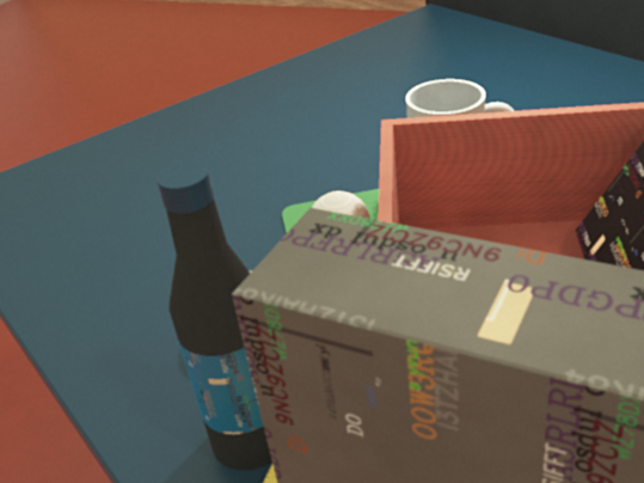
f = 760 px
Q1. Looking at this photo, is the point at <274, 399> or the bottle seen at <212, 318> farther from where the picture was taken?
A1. bottle seen at <212, 318>

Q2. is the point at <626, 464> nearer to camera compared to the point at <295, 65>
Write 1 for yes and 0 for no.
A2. 1

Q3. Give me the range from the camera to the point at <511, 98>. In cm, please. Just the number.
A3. 98.4

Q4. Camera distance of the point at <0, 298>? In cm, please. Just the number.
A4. 75.6

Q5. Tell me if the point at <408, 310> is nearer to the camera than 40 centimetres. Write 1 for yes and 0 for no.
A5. 1

